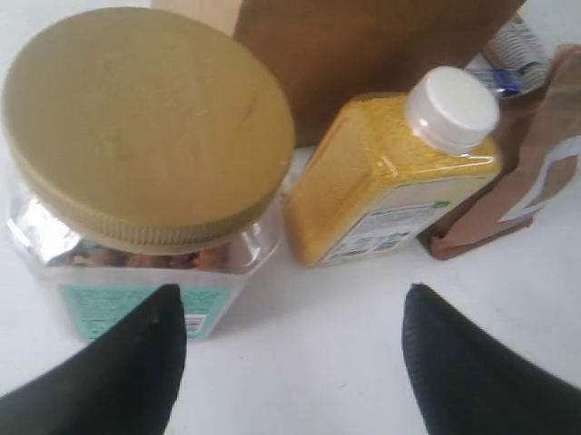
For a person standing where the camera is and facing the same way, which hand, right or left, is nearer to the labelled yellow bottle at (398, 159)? right
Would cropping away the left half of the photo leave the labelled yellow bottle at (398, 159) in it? yes
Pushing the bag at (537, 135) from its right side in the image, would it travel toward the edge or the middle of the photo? the middle
